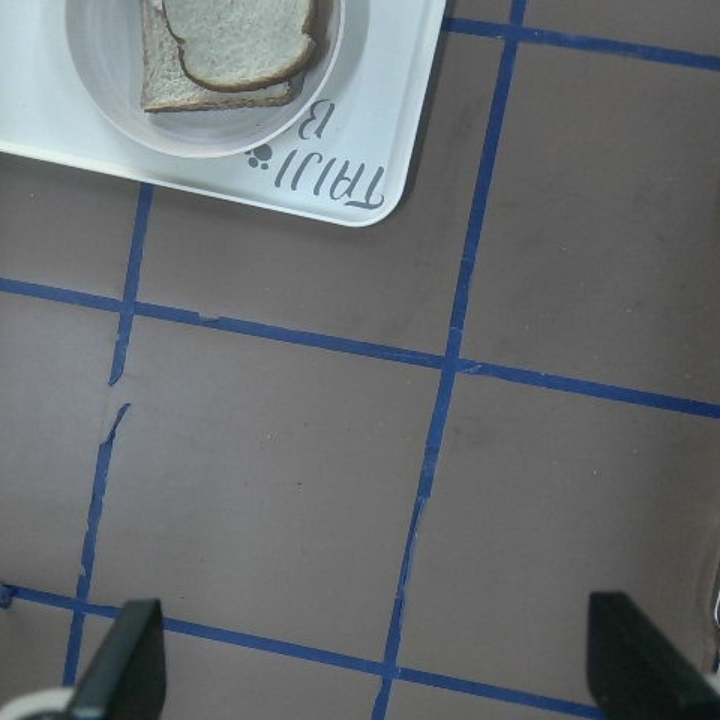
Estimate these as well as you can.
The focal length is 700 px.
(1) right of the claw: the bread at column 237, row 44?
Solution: No.
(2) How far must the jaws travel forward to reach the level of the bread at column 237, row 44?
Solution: 13.2 in.
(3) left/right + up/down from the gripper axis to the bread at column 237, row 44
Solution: Left by 2.7 in / up by 9.2 in.
